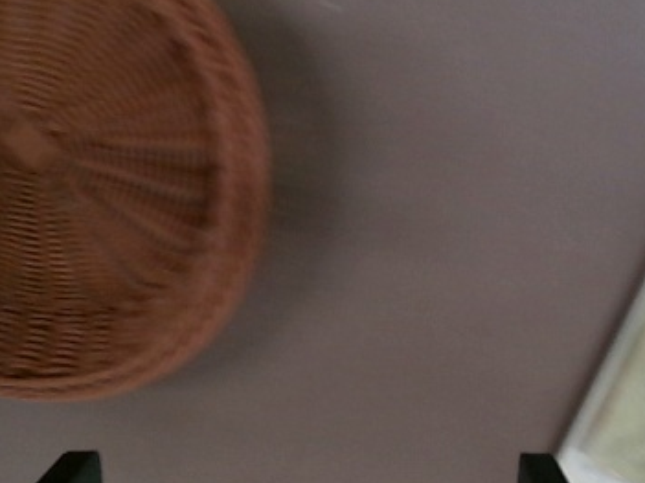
The camera is separated from pixel 39,230 by 44.0 cm.
Looking at pixel 203,78 and pixel 511,421, what sits nearer the lens is pixel 203,78.
Pixel 101,243 lies at roughly 43.6 cm from the camera.
Pixel 633,146 has a depth from the camera of 38.0 cm.
